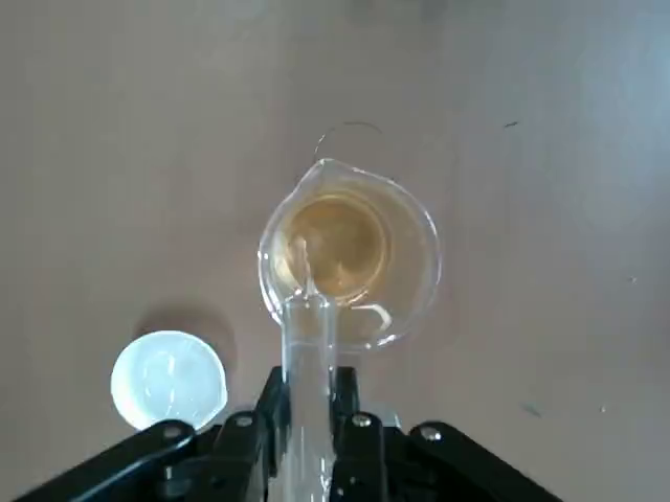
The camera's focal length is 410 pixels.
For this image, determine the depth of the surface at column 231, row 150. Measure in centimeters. Depth: 25.3cm.
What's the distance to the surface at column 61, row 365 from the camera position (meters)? The depth is 0.257m.
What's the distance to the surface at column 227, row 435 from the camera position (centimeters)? Looks like 10.2cm.
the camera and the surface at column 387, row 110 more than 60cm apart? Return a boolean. false
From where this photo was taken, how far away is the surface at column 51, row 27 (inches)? 9.2in or so.
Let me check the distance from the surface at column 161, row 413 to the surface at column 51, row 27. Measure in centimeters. Estimated: 23.6cm.
